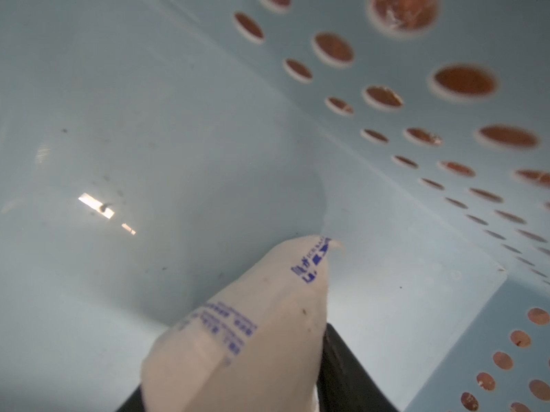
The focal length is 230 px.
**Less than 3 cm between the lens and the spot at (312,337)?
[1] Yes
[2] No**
[2] No

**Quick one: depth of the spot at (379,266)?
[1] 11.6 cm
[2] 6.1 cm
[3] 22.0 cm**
[1] 11.6 cm

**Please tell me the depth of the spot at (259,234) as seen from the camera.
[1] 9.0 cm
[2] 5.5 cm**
[1] 9.0 cm

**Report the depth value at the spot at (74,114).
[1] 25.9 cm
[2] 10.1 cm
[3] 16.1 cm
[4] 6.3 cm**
[4] 6.3 cm

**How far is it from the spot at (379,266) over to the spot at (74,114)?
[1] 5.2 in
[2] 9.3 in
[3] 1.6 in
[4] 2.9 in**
[1] 5.2 in

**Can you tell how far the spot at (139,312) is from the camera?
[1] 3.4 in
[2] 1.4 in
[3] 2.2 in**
[1] 3.4 in

